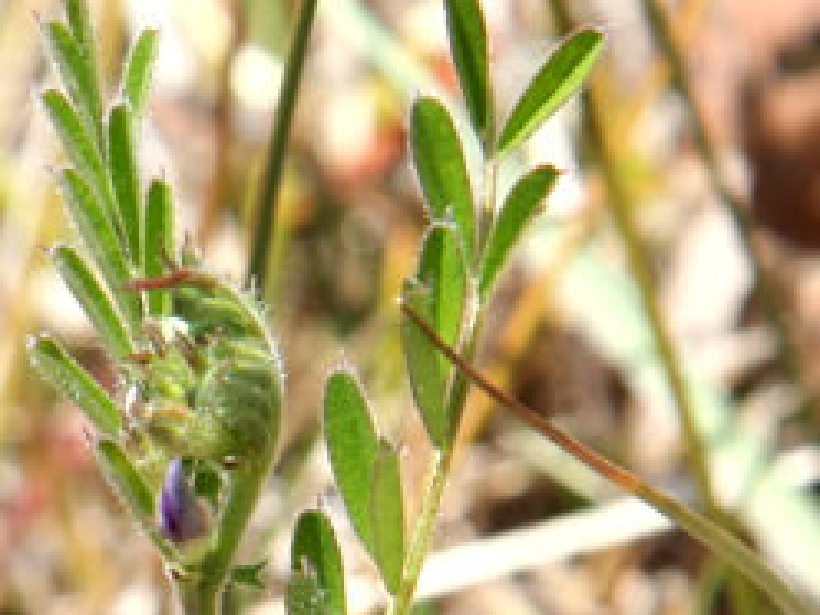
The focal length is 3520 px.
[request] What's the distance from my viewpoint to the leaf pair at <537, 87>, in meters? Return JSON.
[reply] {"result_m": 0.272}
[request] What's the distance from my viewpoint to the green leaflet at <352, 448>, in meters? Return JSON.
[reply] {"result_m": 0.262}
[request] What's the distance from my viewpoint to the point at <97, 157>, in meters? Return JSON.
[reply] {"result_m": 0.273}
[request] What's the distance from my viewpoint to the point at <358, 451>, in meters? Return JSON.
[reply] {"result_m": 0.263}
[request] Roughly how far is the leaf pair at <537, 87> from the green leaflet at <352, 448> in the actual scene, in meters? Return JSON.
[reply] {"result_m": 0.033}
